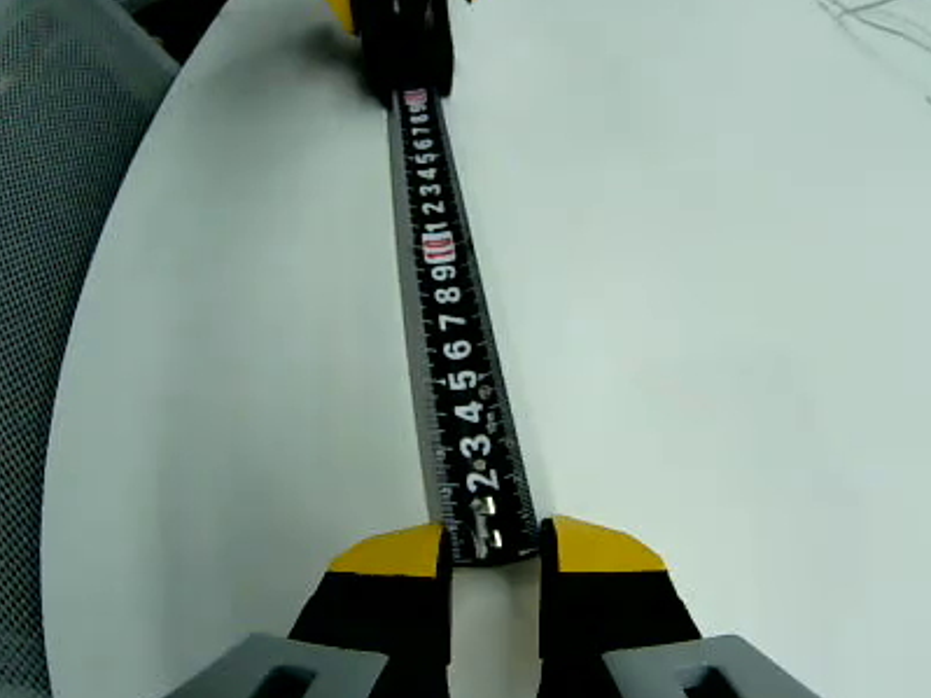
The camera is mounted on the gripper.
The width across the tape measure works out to 1 inch.
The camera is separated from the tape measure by 5 inches.
